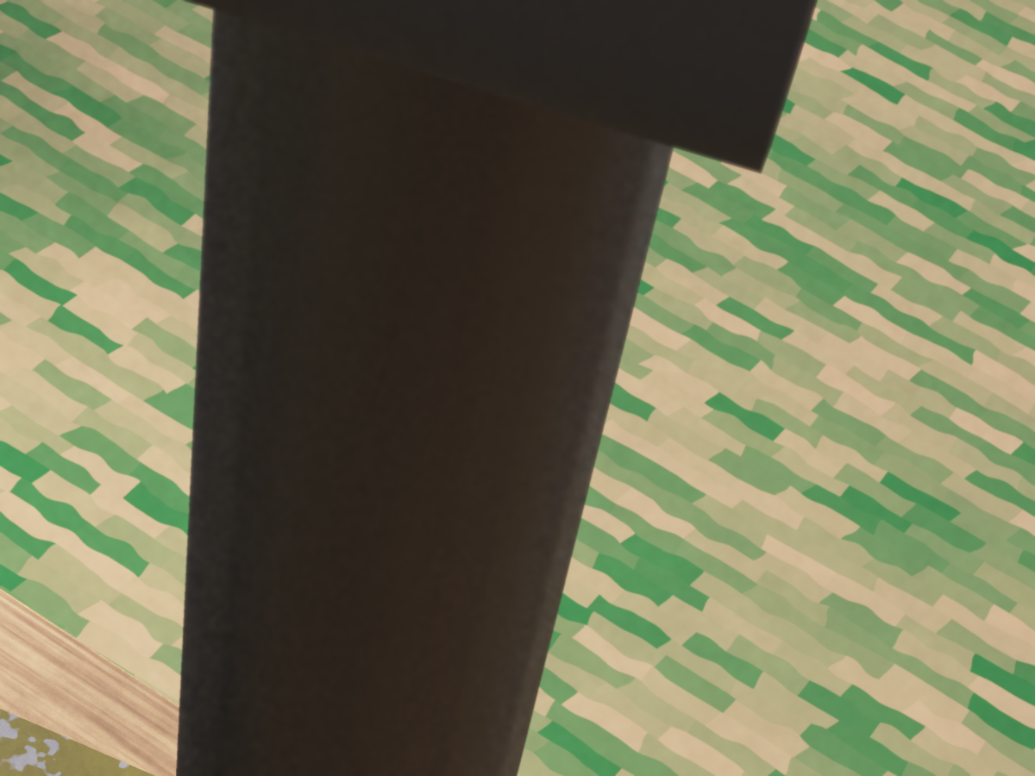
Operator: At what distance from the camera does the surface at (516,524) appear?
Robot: 340 millimeters
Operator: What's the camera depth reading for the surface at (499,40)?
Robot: 253 millimeters
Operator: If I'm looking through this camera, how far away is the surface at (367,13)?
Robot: 255 millimeters
